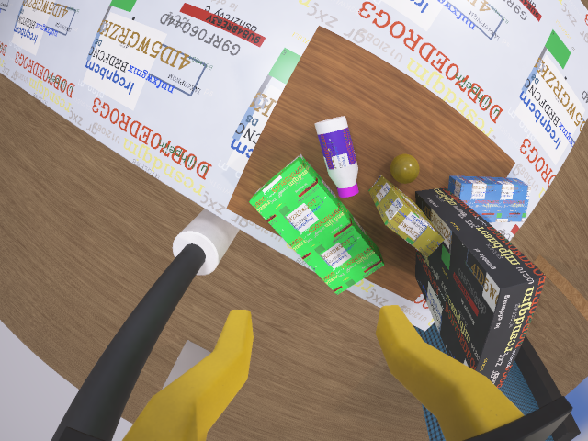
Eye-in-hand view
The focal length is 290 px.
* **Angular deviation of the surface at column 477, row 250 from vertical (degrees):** 0
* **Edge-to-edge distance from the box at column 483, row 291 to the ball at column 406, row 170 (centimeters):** 2.6
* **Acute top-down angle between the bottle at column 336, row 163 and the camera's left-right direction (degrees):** 74
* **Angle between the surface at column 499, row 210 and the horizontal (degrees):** 0
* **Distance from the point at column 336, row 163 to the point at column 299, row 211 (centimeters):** 8.4
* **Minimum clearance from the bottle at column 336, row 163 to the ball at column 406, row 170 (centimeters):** 4.7
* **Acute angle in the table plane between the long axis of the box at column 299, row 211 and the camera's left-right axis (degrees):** 49
